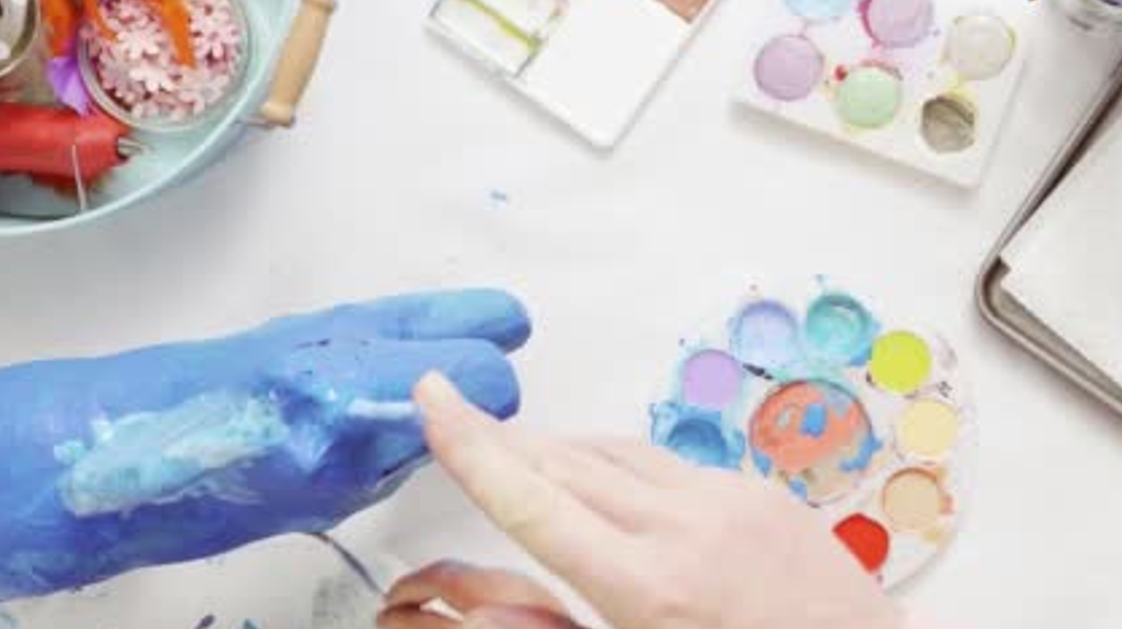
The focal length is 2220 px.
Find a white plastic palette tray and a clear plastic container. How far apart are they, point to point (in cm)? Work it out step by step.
White plastic palette tray: at (883, 63), depth ≈ 107.7 cm
Clear plastic container: at (162, 119), depth ≈ 102.3 cm
Offset in the image plane ≈ 33.6 cm
Depth offset = 107.7 − 102.3 = 5.4 cm
Total distance = √(offset in the image plane² + depth offset²) = √(33.6² + 5.4²) = 34.0 cm
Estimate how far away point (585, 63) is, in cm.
107.3
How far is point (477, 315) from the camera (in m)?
0.969
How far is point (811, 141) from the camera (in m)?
1.082
